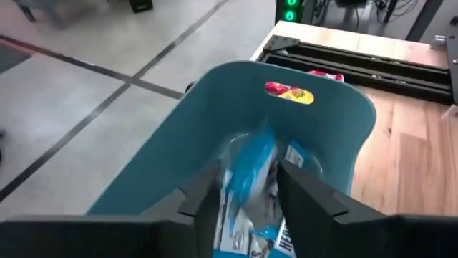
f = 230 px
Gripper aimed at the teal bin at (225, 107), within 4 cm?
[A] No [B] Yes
[B] Yes

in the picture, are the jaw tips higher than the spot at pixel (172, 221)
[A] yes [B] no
[A] yes

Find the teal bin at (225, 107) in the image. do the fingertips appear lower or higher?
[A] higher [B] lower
[B] lower

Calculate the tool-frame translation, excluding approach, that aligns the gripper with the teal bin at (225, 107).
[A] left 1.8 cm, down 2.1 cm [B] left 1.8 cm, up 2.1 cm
[A] left 1.8 cm, down 2.1 cm

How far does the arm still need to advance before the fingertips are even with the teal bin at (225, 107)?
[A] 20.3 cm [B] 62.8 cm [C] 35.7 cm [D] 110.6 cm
[A] 20.3 cm

